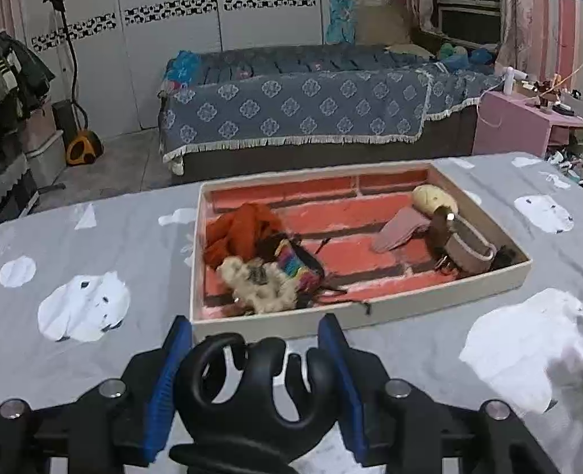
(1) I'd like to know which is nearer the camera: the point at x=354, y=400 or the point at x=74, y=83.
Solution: the point at x=354, y=400
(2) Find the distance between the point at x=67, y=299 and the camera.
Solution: 312 mm
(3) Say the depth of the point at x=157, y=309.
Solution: 310 mm
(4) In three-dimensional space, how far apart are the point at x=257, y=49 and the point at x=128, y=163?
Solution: 1625 mm
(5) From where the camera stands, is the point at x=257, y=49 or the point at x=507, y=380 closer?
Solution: the point at x=507, y=380
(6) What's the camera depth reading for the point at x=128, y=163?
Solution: 2557 mm
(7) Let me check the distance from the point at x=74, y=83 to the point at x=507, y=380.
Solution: 3519 mm
